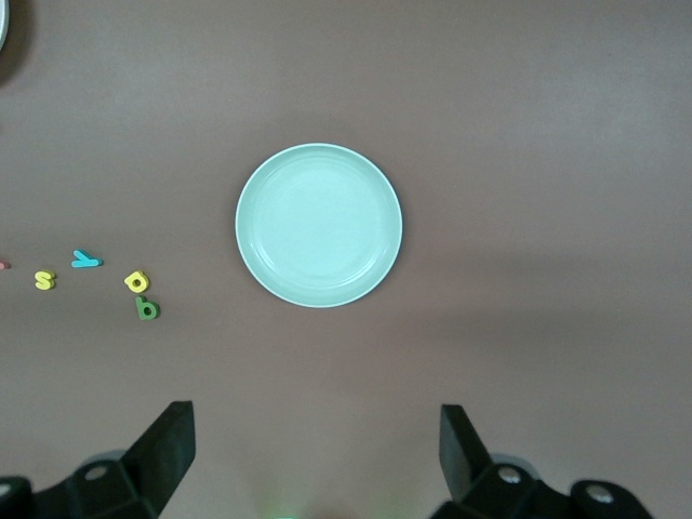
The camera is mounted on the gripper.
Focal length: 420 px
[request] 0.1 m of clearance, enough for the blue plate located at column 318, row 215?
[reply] No
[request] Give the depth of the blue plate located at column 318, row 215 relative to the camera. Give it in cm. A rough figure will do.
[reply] From where the picture was taken, the blue plate located at column 318, row 215 is about 51 cm away.
